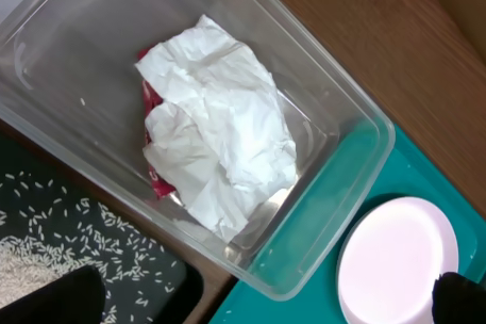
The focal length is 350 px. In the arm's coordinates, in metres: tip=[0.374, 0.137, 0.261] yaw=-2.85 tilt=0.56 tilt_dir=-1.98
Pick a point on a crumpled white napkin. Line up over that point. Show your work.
Crumpled white napkin: at (221, 125)
Going straight down, the gripper lands at: (175, 192)
Error right in the image ≈ 0.038 m
Error up in the image ≈ 0.058 m
Image right, in the arm's axes = (cos(yaw), sin(yaw)) = (cos(-2.85), sin(-2.85)) = (-0.958, -0.287)
Image up, in the arm's axes = (-sin(yaw), cos(yaw)) = (0.287, -0.958)
Move = error right × image right + error up × image up = 0.038 × (-0.958, -0.287) + 0.058 × (0.287, -0.958) = (-0.020, -0.066) m
Goal = tip + move = (0.374, 0.137) + (-0.020, -0.066) = (0.354, 0.071) m
Length of the move = √((-0.020)² + (-0.066)²) = 0.069 m
Lined up to begin with (within 0.02 m)? 0.069 ≥ 0.02, so no
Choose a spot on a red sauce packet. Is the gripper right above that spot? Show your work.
Red sauce packet: at (155, 178)
Going straight down, the gripper lands at: (175, 192)
Error right in the image ≈ -0.016 m
Error up in the image ≈ 0.012 m
Image right, in the arm's axes = (cos(yaw), sin(yaw)) = (cos(-2.85), sin(-2.85)) = (-0.958, -0.287)
Image up, in the arm's axes = (-sin(yaw), cos(yaw)) = (0.287, -0.958)
Move = error right × image right + error up × image up = -0.016 × (-0.958, -0.287) + 0.012 × (0.287, -0.958) = (0.019, -0.007) m
Goal = tip + move = (0.374, 0.137) + (0.019, -0.007) = (0.393, 0.130) m
Length of the move = √(0.019² + (-0.007)²) = 0.02025 m
Lined up (within 0.02 m)? 0.02025 ≥ 0.02, so no
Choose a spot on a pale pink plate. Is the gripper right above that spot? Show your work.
Pale pink plate: at (397, 269)
Going straight down, the gripper lands at: (175, 192)
Error right in the image ≈ 0.282 m
Error up in the image ≈ -0.116 m
Image right, in the arm's axes = (cos(yaw), sin(yaw)) = (cos(-2.85), sin(-2.85)) = (-0.958, -0.287)
Image up, in the arm's axes = (-sin(yaw), cos(yaw)) = (0.287, -0.958)
Move = error right × image right + error up × image up = 0.282 × (-0.958, -0.287) + (-0.116) × (0.287, -0.958) = (-0.303, 0.030) m
Goal = tip + move = (0.374, 0.137) + (-0.303, 0.030) = (0.071, 0.167) m
Length of the move = √((-0.303)² + 0.030²) = 0.304 m
Lined up (within 0.02 m)? 0.304 ≥ 0.02, so no
